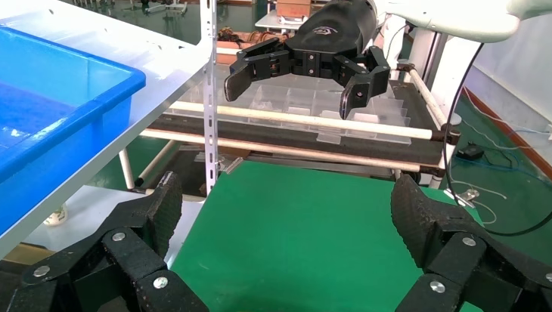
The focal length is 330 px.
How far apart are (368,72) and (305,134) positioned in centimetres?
75.7

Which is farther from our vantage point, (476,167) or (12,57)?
(476,167)

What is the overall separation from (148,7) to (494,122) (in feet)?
17.892

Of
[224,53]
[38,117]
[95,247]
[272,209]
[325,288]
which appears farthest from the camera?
[224,53]

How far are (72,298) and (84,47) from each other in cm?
60.6

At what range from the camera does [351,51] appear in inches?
12.64

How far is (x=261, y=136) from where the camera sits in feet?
3.371

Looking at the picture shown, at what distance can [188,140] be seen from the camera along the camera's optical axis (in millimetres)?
1051

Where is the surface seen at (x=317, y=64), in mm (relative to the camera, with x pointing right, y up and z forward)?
(41, 90, 327)

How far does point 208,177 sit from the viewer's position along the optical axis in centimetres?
77.8

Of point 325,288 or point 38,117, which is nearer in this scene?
point 38,117

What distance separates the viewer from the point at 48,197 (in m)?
0.261

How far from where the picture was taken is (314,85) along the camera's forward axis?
1.283 metres

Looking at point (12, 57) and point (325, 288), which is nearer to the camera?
point (12, 57)

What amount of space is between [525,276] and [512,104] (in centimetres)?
374.4

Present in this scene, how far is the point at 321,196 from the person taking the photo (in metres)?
0.763

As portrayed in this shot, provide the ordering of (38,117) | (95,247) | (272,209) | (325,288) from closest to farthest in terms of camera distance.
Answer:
1. (95,247)
2. (38,117)
3. (325,288)
4. (272,209)

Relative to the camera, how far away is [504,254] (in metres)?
0.102

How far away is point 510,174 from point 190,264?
9.264ft

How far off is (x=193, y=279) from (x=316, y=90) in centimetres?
88.9

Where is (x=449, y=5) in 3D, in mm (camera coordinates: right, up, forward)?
(269, 233, 518)

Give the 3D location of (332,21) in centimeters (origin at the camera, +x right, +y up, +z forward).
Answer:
(6.0, 14.3, 35.4)

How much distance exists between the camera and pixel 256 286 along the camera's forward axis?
542 millimetres
